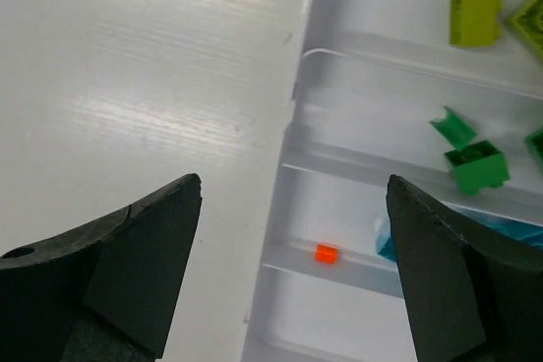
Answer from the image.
The side of the image the white tray at pixel [380, 73] must move toward to reach the small green lego at pixel [476, 2] is the right.
Decreasing the gripper's distance from the small orange lego at pixel [325, 255] requires a lateral move to the right.
Vertical direction in the photo, the small orange lego at pixel [325, 255] to the white tray at pixel [380, 73]: up.
